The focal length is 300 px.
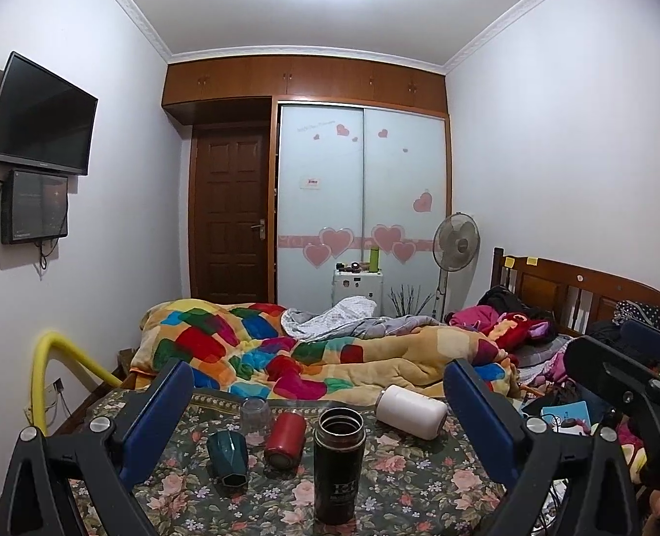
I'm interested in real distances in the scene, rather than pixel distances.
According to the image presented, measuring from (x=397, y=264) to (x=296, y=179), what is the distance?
1.091 metres

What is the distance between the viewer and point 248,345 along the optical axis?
3.706 ft

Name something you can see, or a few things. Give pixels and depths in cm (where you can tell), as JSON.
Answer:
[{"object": "black flask", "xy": [339, 464], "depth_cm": 29.3}, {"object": "white bottle", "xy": [411, 411], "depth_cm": 51.8}, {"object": "clear glass", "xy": [253, 414]}, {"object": "floral tablecloth", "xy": [416, 488], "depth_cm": 39.0}, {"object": "colourful quilt", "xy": [270, 347], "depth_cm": 109.4}, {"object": "teal faceted cup", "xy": [229, 457], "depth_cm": 39.6}]

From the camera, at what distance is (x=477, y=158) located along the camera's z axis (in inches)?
79.12

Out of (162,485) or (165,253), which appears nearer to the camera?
(162,485)

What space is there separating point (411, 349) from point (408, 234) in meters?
1.674

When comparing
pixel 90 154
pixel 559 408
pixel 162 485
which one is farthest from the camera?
pixel 90 154

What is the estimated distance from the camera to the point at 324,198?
239.0 centimetres

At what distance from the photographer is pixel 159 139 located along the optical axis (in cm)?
214.2

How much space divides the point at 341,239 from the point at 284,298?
678 millimetres

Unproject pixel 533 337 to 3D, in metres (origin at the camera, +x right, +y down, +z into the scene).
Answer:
(0.910, 0.300, 1.089)

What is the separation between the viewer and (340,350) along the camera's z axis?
1062 millimetres

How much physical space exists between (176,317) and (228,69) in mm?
2202

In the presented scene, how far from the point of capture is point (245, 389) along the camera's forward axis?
31.85 inches

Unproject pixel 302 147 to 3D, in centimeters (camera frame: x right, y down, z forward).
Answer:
(-22.0, -98.7, 230.6)

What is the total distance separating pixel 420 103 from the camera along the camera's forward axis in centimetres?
231.7

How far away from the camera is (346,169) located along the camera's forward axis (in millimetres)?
2370

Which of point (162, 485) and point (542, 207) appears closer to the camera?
point (162, 485)
